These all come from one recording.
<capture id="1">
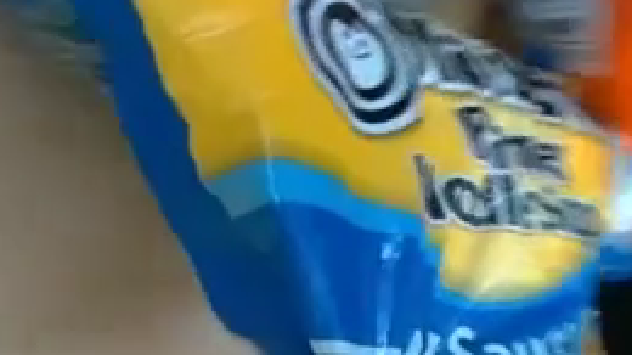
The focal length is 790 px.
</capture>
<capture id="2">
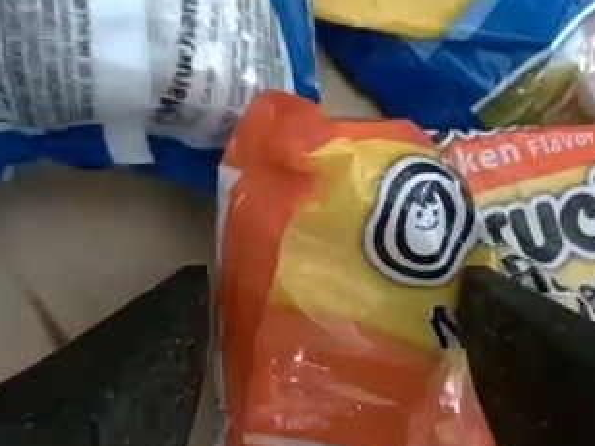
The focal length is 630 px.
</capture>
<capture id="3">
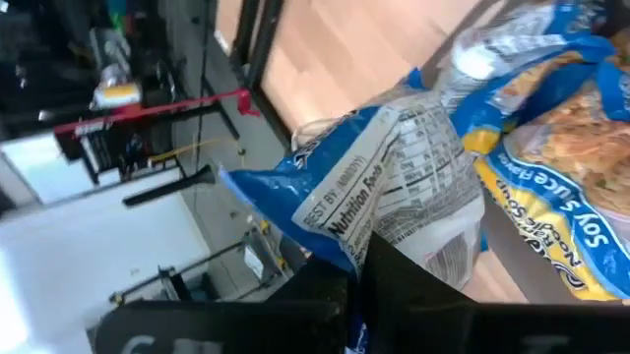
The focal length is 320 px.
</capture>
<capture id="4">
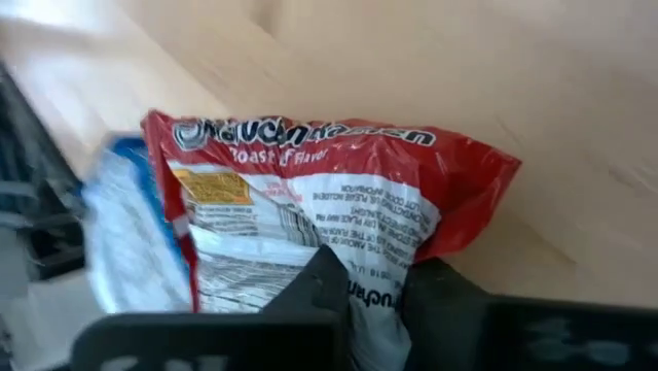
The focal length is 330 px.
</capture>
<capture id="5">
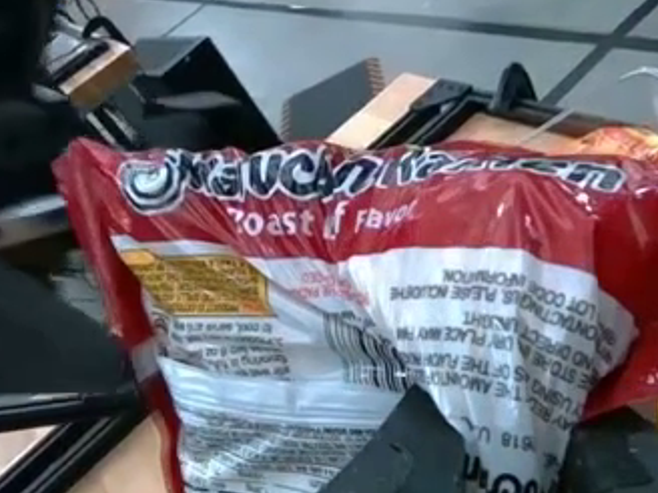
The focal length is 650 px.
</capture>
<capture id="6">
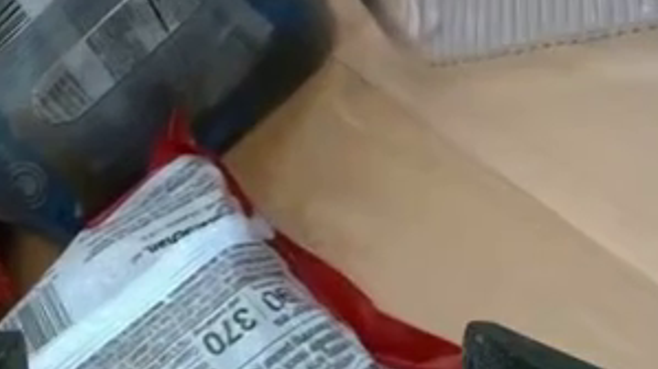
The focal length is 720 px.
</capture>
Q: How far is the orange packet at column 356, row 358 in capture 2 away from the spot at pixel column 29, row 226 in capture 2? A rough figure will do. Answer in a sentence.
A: The Euclidean distance from the orange packet at column 356, row 358 in capture 2 to the spot at pixel column 29, row 226 in capture 2 measures 6 cm.
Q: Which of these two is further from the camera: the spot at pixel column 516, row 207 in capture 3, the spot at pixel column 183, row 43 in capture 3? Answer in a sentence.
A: Of the spot at pixel column 516, row 207 in capture 3 and the spot at pixel column 183, row 43 in capture 3, the more distant from the viewpoint is the spot at pixel column 183, row 43 in capture 3.
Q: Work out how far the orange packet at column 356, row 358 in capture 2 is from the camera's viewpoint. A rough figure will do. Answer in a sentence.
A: The camera sees the orange packet at column 356, row 358 in capture 2 at a depth of 10 cm.
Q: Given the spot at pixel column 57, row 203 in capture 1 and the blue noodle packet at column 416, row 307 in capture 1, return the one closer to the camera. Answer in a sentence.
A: Between the spot at pixel column 57, row 203 in capture 1 and the blue noodle packet at column 416, row 307 in capture 1, the lens is nearest to the blue noodle packet at column 416, row 307 in capture 1.
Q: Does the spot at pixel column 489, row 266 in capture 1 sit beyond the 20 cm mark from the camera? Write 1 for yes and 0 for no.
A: 0
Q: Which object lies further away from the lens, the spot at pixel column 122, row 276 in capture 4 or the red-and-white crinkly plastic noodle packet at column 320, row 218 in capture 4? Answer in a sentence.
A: Checking the spot at pixel column 122, row 276 in capture 4 against the red-and-white crinkly plastic noodle packet at column 320, row 218 in capture 4, the farther from the camera turns out to be the spot at pixel column 122, row 276 in capture 4.
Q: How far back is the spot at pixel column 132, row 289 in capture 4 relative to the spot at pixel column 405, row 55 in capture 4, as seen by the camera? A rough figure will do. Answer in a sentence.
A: Compared with the spot at pixel column 405, row 55 in capture 4, the spot at pixel column 132, row 289 in capture 4 is farther from the lens by 7 cm.
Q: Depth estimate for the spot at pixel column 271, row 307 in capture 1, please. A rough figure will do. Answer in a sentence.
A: The range from the camera to the spot at pixel column 271, row 307 in capture 1 is 10 cm.
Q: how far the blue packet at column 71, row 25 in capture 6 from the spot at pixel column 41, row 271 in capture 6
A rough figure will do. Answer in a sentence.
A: The vector from the blue packet at column 71, row 25 in capture 6 to the spot at pixel column 41, row 271 in capture 6 has a length of 10 cm.
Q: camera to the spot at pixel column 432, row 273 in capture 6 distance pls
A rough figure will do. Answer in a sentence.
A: The image puts the spot at pixel column 432, row 273 in capture 6 at a depth of 19 cm.
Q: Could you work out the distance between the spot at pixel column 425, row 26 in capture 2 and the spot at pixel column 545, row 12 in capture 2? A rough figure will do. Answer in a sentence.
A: Measured in 3D, the distance from the spot at pixel column 425, row 26 in capture 2 to the spot at pixel column 545, row 12 in capture 2 is 3 cm.
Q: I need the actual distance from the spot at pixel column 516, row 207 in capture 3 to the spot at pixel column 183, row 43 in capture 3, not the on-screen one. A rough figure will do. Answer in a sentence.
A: The segment joining the spot at pixel column 516, row 207 in capture 3 and the spot at pixel column 183, row 43 in capture 3 has a length of 356 cm.
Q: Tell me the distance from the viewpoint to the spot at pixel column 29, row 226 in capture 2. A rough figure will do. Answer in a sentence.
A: The camera's distance to the spot at pixel column 29, row 226 in capture 2 comes out to 11 cm.
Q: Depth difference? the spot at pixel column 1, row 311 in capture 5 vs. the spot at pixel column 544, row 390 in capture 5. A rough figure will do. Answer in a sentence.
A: The front-to-back separation from the spot at pixel column 544, row 390 in capture 5 back to the spot at pixel column 1, row 311 in capture 5 is 9 cm.
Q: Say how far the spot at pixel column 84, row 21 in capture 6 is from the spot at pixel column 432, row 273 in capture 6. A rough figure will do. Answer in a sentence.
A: The distance from the spot at pixel column 84, row 21 in capture 6 to the spot at pixel column 432, row 273 in capture 6 is 11 cm.
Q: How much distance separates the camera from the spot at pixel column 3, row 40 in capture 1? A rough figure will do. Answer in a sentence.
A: The depth of the spot at pixel column 3, row 40 in capture 1 is 13 cm.
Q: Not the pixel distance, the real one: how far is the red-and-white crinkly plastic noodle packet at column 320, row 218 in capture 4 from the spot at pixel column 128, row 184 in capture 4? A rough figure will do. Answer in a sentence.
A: The spot at pixel column 128, row 184 in capture 4 lies at a distance from the red-and-white crinkly plastic noodle packet at column 320, row 218 in capture 4 of about 16 cm.
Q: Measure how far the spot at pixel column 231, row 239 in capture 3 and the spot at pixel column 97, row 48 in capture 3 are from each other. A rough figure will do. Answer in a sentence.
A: From the spot at pixel column 231, row 239 in capture 3 to the spot at pixel column 97, row 48 in capture 3 it is 258 cm.
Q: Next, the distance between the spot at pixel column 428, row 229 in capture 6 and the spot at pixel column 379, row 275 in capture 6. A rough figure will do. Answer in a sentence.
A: Measured in 3D, the distance from the spot at pixel column 428, row 229 in capture 6 to the spot at pixel column 379, row 275 in capture 6 is 2 cm.
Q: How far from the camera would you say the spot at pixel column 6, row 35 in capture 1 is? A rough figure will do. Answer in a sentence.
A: In camera coordinates, the spot at pixel column 6, row 35 in capture 1 has a depth of 13 cm.
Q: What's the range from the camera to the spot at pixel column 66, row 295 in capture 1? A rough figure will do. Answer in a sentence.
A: Seen from the camera, the spot at pixel column 66, row 295 in capture 1 lies at a depth of 14 cm.
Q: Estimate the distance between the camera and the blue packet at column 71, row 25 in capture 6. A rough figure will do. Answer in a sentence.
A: The z-distance from the camera to the blue packet at column 71, row 25 in capture 6 is 19 cm.
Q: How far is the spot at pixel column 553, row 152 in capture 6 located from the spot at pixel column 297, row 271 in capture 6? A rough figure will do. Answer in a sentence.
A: A string stretched from the spot at pixel column 553, row 152 in capture 6 to the spot at pixel column 297, row 271 in capture 6 would measure 8 cm.
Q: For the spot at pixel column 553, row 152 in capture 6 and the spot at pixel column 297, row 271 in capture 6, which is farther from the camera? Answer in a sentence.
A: Given the spot at pixel column 553, row 152 in capture 6 and the spot at pixel column 297, row 271 in capture 6, the farther one from the lens is the spot at pixel column 553, row 152 in capture 6.
